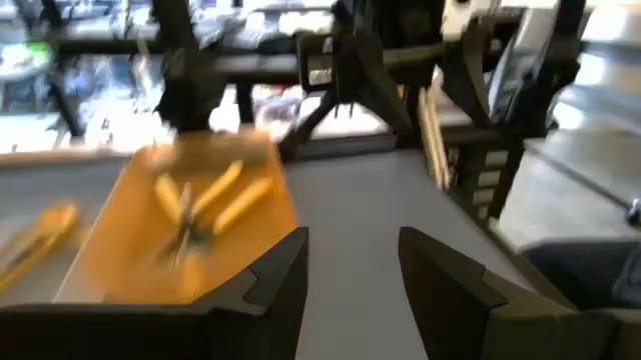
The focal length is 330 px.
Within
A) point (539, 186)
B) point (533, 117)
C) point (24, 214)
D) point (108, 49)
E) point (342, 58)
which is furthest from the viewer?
point (539, 186)

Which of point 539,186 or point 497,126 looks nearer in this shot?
point 497,126

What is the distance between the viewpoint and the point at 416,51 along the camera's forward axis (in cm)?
26.9

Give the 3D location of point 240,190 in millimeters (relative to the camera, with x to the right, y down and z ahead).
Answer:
(-117, 10, 460)

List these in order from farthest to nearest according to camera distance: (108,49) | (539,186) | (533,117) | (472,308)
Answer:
(539,186) > (108,49) > (533,117) > (472,308)

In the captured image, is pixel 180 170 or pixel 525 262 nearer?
pixel 525 262

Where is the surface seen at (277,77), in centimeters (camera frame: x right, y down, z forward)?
(-12.0, -28.0, 85.4)

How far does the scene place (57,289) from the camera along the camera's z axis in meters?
0.316

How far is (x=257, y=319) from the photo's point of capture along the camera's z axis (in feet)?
0.165

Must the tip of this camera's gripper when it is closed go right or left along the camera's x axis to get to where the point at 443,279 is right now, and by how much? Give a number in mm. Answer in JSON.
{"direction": "right", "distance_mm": 17}

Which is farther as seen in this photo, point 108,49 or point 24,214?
point 108,49

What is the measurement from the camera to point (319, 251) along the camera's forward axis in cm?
36.8

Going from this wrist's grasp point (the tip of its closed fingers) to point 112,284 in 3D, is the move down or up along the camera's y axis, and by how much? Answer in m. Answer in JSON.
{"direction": "down", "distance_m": 0.061}

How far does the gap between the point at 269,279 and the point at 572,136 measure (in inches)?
128.47

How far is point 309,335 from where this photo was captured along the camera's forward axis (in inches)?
11.13

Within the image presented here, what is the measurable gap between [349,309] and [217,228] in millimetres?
186

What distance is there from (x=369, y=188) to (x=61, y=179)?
443 millimetres

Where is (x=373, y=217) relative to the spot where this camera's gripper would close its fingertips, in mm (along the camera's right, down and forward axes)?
(54, 25, 310)

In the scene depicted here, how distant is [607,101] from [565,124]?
31.0 cm

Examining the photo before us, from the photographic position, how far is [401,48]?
26.8 centimetres

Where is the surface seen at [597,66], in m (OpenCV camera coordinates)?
(2.141, -0.916, 2.508)

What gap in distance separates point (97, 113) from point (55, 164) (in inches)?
77.19

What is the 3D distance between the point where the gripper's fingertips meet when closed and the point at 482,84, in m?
0.203

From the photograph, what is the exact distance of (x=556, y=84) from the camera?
1.760 ft

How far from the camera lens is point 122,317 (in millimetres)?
35

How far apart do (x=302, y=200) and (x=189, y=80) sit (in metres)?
0.220

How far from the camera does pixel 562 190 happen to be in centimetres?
194.5
